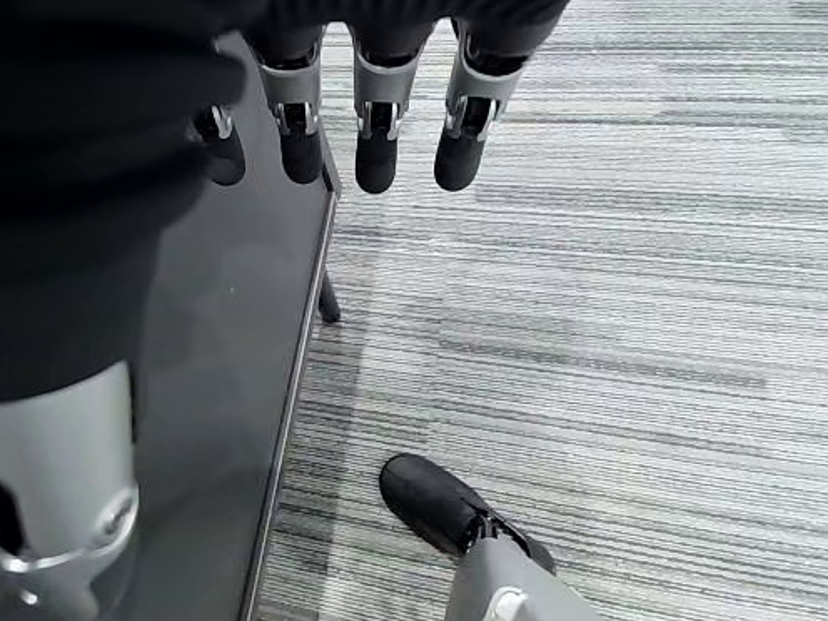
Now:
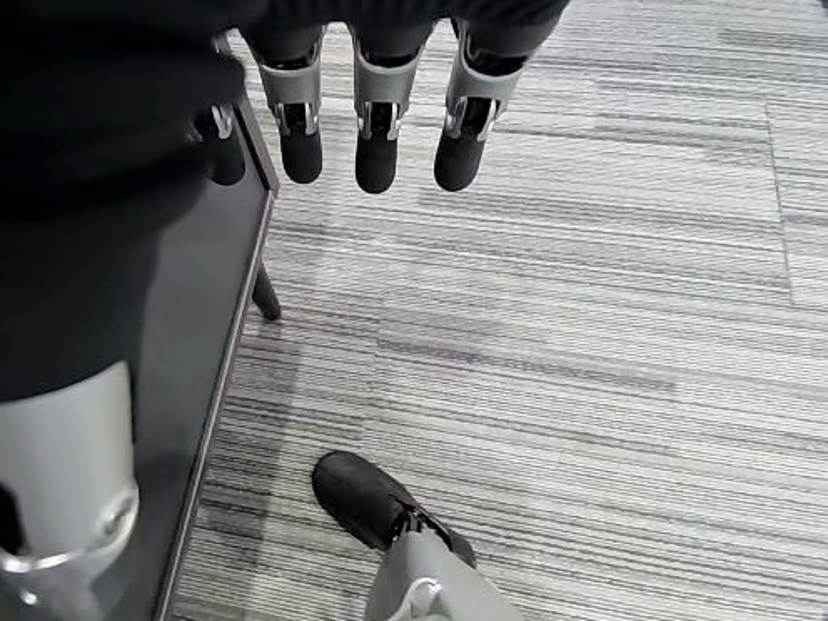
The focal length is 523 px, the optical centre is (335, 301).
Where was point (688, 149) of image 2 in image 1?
[765, 130]
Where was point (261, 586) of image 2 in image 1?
[333, 590]
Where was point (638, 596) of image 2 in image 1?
[733, 607]
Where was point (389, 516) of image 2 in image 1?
[462, 521]
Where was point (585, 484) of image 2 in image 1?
[669, 488]
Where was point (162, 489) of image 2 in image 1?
[241, 492]
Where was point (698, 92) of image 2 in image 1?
[772, 70]
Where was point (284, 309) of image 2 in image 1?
[343, 312]
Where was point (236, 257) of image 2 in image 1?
[303, 261]
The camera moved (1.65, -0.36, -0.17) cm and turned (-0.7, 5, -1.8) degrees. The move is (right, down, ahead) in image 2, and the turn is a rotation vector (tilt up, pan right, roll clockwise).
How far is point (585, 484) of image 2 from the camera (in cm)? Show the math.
Same point in image 1: (669, 488)
Lens distortion: small
With the camera's turn undone = (669, 488) rotated by (0.7, -5, 1.8) degrees = (601, 481)
Disparity in x = 601 - 585 = 16 px
Pixels from centre = 601 - 335 = 266 px
Depth = (focal length * move right - pixels from centre * move ahead) / disparity = (523 * 1.65 - 266 * (-0.17)) / 16 = (862.95 - (-45.22)) / 16 = 908.17 / 16 = 56.8 cm
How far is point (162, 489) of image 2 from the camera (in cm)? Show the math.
Same point in image 1: (241, 492)
Lens distortion: small
With the camera's turn undone = (241, 492) rotated by (0.7, -5, 1.8) degrees = (188, 485)
Disparity in x = 188 - 162 = 26 px
Pixels from centre = 188 - 335 = -147 px
Depth = (focal length * move right - pixels from centre * move ahead) / disparity = (523 * 1.65 - (-147) * (-0.17)) / 26 = (862.95 - 24.99) / 26 = 837.96 / 26 = 32.2 cm
